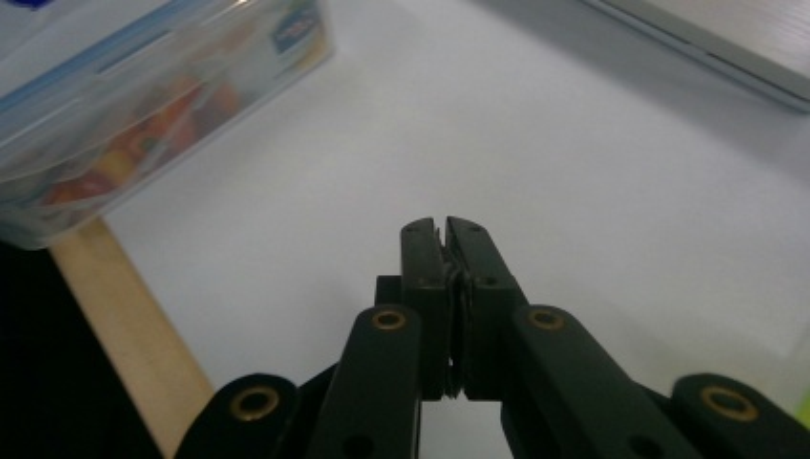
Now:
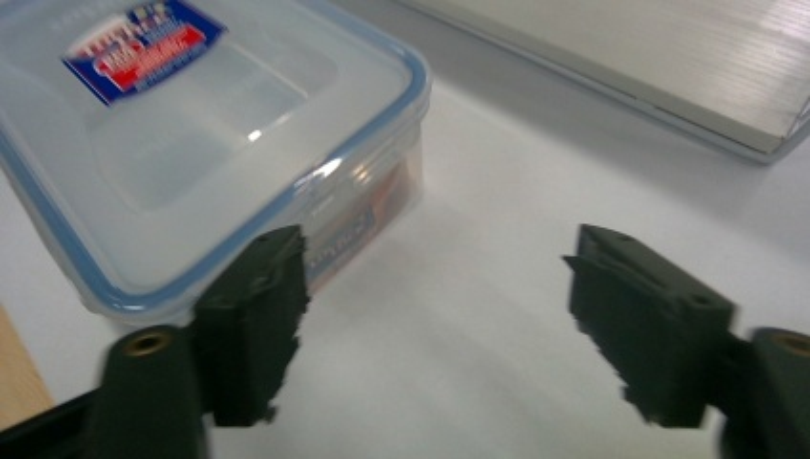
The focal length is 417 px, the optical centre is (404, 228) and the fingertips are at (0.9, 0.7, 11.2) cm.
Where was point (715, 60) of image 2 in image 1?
[771, 10]
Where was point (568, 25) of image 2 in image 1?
out of view
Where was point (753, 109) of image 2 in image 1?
[804, 58]
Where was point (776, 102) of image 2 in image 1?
out of view
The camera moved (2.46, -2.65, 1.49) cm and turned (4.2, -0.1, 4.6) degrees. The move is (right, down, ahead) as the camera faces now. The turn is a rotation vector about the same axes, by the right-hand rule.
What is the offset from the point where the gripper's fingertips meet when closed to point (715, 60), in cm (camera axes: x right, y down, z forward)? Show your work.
In image 1: (771, 10)
Lens distortion: small
With the camera's turn undone = (771, 10) rotated by (-4.2, 0.1, -4.6) degrees = (742, 20)
Disparity in y = 20 − 60 = -40 px
Pixels from centre = 20 − 228 = -208 px
Depth = (focal length × move down − pixels from centre × move ahead) / disparity = (417 × (-2.65) − (-208) × 1.49) / (-40) = (-1105.05 − (-309.92)) / (-40) = -795.13 / (-40) = 19.9 cm
Right of the camera ≈ 15.0 cm
Down from the camera ≈ -8.2 cm
From the fingertips = (right, down, depth) − fingertips = (15.0, -8.2, 19.9) − (0.9, 0.7, 11.2) = (14.1, -8.9, 8.7) cm
Between the fingers? no
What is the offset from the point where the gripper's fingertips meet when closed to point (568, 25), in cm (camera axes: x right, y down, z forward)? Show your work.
In image 1: out of view, so can't triangulate
Depth by eye ≈ 22.3 cm
Right of the camera ≈ 8.9 cm
Down from the camera ≈ -11.0 cm
From the fingertips = (right, down, depth) − fingertips = (8.9, -11.0, 22.3) − (0.9, 0.7, 11.2) = (8.0, -11.7, 11.1) cm
Between the fingers? no
